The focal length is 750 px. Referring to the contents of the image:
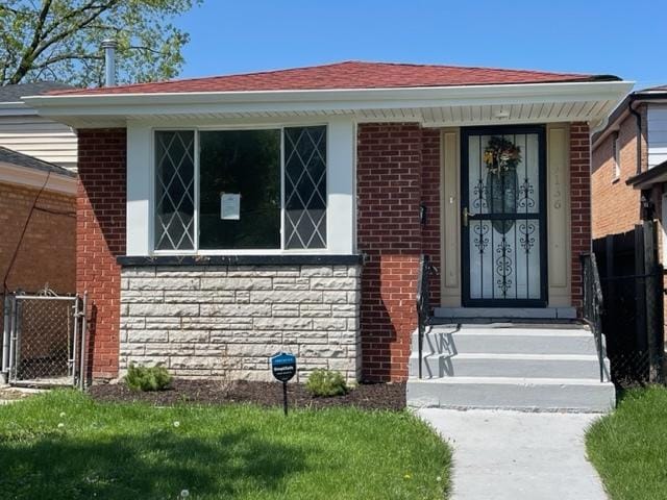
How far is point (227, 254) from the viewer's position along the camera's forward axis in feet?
28.1

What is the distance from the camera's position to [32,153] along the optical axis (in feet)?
45.5

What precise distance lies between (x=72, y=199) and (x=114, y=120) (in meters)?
4.22

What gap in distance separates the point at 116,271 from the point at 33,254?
318 cm

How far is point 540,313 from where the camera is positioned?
879cm

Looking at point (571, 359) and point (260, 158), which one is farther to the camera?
point (260, 158)

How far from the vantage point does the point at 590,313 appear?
26.7ft

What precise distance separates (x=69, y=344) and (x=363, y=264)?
4331mm

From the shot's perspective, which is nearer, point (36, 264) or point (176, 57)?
point (36, 264)

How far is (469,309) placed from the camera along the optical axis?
29.3ft

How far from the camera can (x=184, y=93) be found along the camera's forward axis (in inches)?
324

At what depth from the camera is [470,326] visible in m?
8.14

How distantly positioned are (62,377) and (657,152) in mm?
10951

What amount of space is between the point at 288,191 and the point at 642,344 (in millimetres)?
4412

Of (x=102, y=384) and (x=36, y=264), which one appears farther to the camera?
(x=36, y=264)

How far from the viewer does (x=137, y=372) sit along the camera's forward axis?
8.09 meters

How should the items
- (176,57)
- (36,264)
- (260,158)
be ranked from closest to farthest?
(260,158)
(36,264)
(176,57)

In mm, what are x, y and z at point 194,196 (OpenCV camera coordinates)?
(-1619, -624, 8711)

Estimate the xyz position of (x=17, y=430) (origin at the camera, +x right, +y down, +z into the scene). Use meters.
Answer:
(-2.68, 1.53, 6.35)

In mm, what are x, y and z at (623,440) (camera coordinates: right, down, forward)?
(2294, 1503, 5918)

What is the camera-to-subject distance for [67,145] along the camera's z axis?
45.2 ft

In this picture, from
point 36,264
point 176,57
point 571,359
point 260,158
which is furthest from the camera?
point 176,57

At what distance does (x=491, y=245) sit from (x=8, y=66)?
25501 mm
